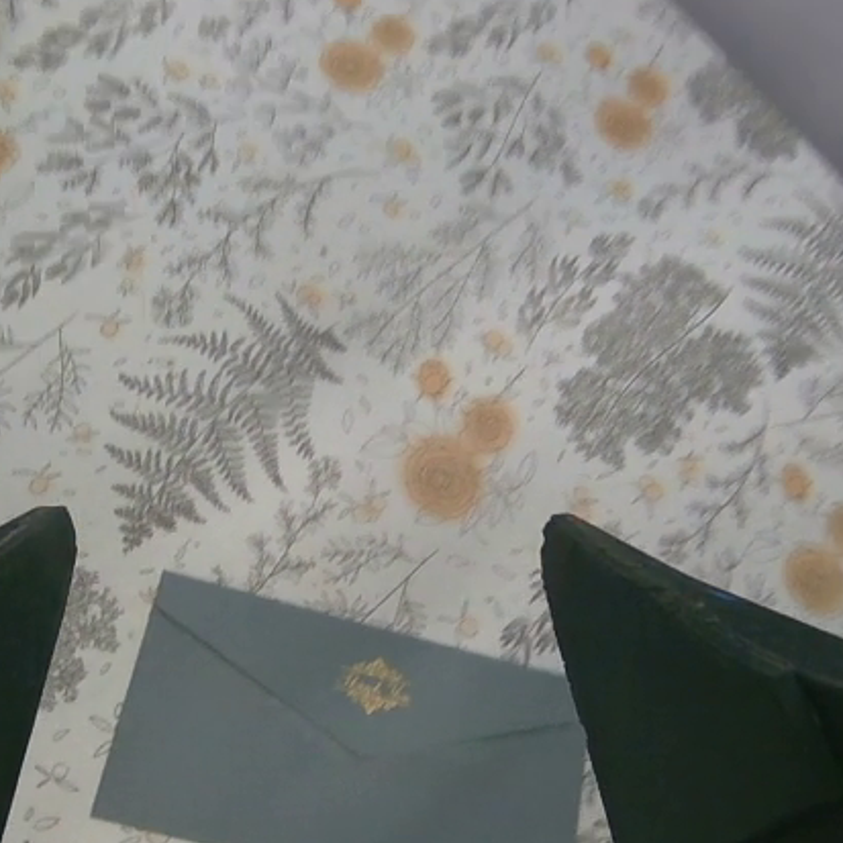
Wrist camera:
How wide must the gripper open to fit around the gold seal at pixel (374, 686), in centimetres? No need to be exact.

3

